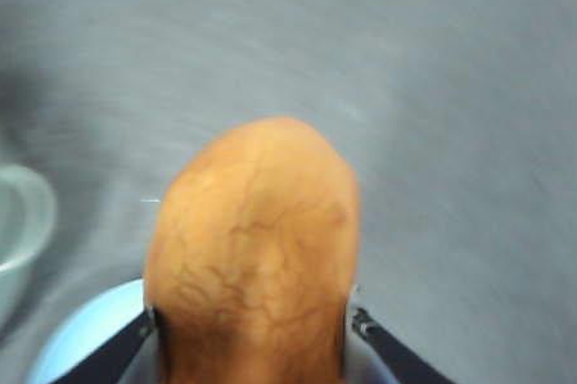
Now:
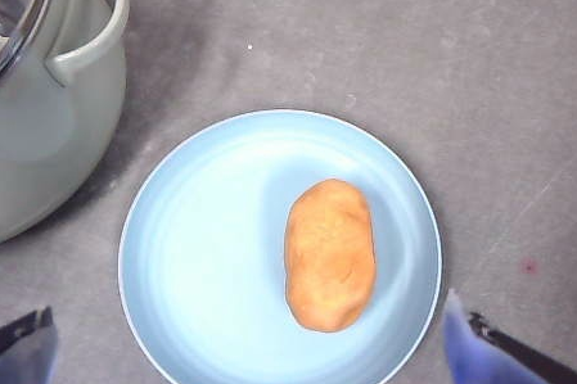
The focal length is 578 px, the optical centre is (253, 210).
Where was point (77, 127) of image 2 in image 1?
out of view
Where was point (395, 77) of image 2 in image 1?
hidden
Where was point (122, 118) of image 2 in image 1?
[28, 264]
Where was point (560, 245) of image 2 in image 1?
out of view
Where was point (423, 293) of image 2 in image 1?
out of view
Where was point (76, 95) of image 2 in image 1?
out of view
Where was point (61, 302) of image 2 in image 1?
out of view
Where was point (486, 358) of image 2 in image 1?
on the gripper
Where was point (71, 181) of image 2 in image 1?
out of view
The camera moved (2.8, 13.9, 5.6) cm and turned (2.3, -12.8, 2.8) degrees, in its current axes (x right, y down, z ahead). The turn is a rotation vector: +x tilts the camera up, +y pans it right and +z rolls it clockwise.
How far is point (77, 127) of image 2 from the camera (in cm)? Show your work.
Same point in image 1: out of view, so can't triangulate
Depth by eye ≈ 36.2 cm
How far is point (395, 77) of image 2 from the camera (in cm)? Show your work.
Same point in image 1: hidden, so can't triangulate
Depth by eye ≈ 42.4 cm
